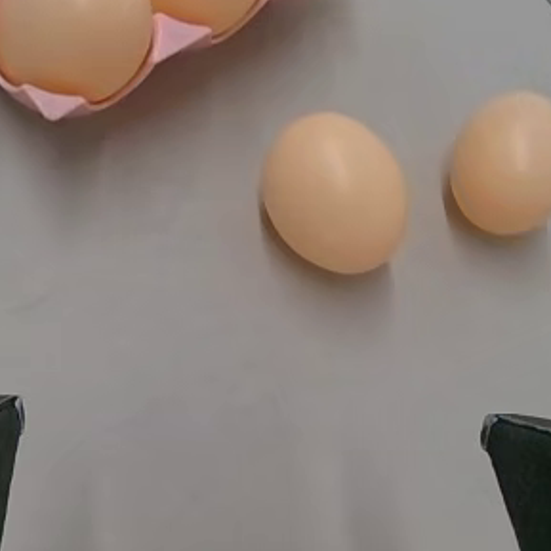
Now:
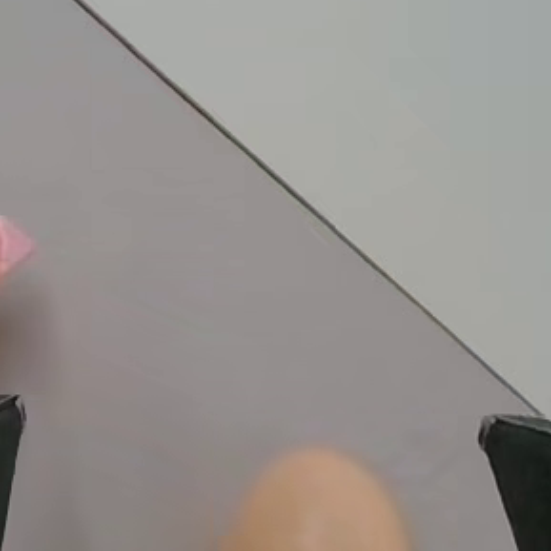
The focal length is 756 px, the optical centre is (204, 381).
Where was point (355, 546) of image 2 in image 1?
[549, 136]
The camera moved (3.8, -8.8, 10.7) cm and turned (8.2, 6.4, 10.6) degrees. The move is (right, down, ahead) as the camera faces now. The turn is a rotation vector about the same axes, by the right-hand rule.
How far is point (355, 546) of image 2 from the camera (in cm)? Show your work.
In image 1: (549, 136)
Lens distortion: small
Without the rotation = (549, 136) rotated by (-8.2, -6.4, -10.6) degrees = (404, 211)
Shift in y = 211 - 546 = -335 px
Pixels from centre = 211 - 381 = -170 px
Depth = (focal length × move down - pixels from centre × move ahead) / shift = (756 × (-8.8) - (-170) × 10.7) / (-335) = (-6652.8 - (-1819)) / (-335) = -4833.8 / (-335) = 14.4 cm
